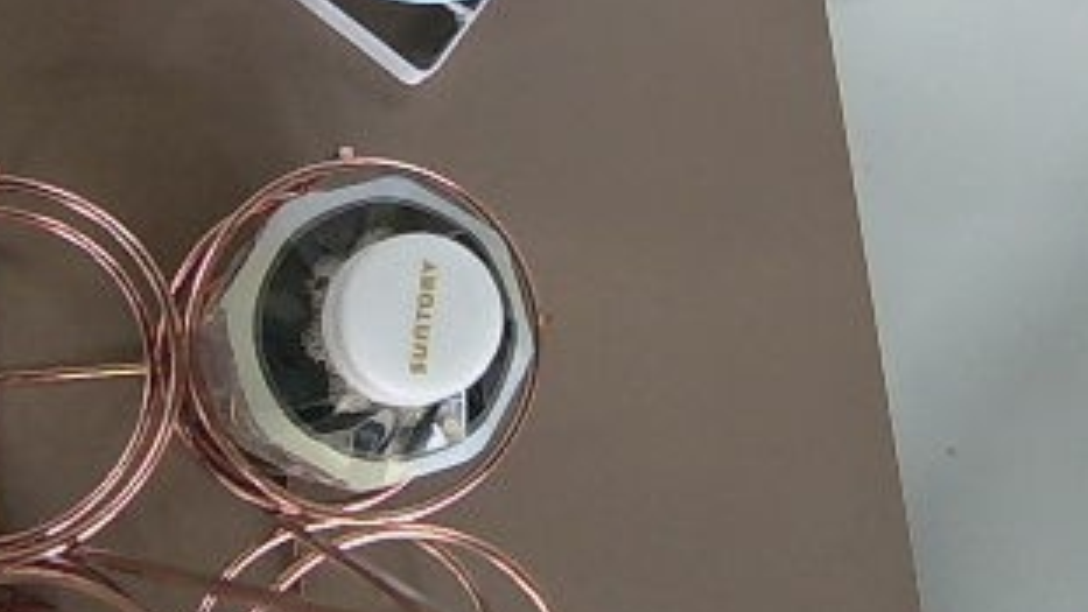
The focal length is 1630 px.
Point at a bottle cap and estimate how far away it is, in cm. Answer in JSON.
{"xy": [411, 309], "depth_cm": 36.1}
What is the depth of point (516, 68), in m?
0.53
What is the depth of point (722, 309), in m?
0.54
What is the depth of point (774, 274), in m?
0.55
